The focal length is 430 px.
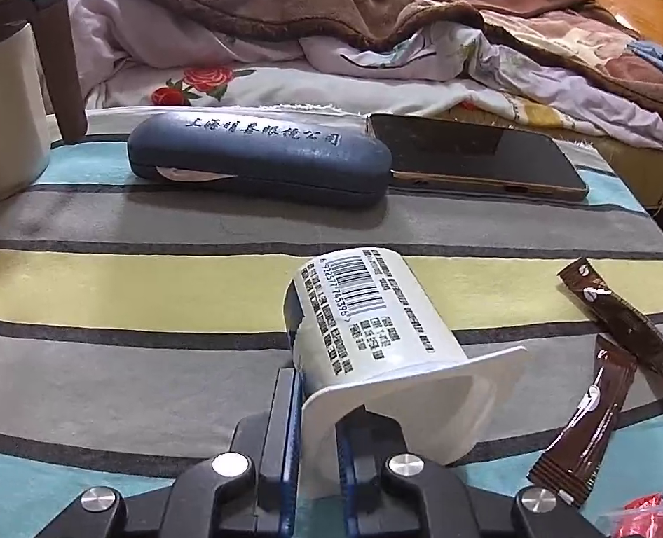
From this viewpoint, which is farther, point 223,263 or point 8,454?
point 223,263

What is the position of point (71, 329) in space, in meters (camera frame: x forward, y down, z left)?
(0.152, 0.025, 0.106)

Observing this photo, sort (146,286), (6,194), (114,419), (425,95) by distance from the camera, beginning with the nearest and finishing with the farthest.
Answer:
(114,419), (146,286), (6,194), (425,95)

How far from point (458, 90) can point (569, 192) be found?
484 mm

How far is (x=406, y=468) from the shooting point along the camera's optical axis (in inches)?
3.01

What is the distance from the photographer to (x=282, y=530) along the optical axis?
0.07m

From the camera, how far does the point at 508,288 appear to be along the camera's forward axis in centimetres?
19.8

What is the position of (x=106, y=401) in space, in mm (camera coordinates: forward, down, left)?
(134, 48, 81)

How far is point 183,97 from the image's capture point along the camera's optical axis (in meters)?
0.57

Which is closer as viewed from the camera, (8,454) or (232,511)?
(232,511)

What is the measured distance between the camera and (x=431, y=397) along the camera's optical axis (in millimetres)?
105

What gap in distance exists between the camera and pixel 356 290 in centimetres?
12.1

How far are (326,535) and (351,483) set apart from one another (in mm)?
57

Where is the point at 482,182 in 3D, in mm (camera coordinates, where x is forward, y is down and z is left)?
(254, -54, -94)

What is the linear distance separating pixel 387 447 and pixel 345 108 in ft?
1.95

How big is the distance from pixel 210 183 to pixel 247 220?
3.1 centimetres

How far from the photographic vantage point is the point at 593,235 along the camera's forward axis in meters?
0.24

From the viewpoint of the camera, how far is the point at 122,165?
0.23 metres

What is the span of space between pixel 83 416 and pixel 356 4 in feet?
2.74

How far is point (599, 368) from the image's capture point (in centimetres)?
15.7

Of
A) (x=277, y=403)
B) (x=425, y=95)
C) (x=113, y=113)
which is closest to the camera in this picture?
(x=277, y=403)

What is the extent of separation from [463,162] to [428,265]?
0.10m

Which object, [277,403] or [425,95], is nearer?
[277,403]
